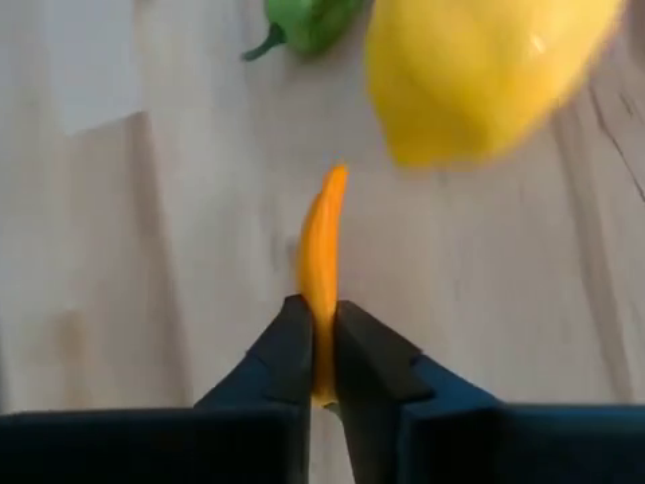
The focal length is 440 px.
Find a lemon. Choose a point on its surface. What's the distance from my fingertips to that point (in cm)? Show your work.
Where the fingertips would meet: pixel (329, 318), depth ≈ 10.9 cm
Lemon: pixel (470, 71), depth ≈ 8.4 cm
Ahead = object depth − fingertip depth = 8.4 − 10.9 = -2.5 cm
Right of the fingertips ≈ 2.5 cm
Down from the fingertips ≈ -5.2 cm
Straight-line distance = √(ahead² + right² + down²) = √((-2.5)² + 2.5² + (-5.2)²) = 6.3 cm
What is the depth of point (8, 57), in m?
0.183
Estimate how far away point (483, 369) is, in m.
0.124
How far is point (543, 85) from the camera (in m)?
0.083
